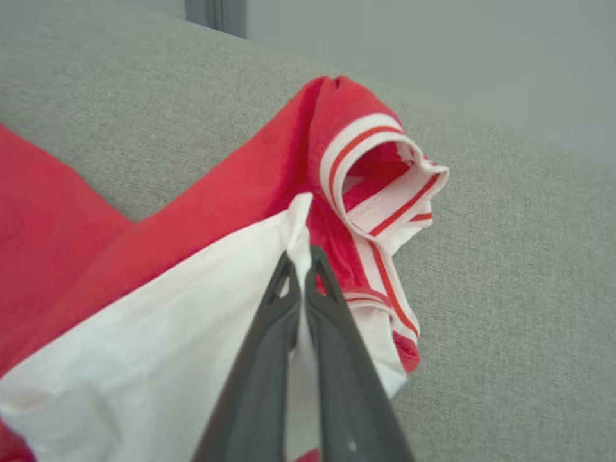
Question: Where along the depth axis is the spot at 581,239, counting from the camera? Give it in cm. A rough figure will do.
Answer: 25 cm

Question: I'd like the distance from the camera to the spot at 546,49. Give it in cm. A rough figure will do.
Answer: 48 cm

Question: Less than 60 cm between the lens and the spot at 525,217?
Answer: yes

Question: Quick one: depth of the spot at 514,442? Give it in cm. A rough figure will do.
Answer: 18 cm

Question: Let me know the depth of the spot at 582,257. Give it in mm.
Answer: 243 mm

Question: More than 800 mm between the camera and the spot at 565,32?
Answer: no

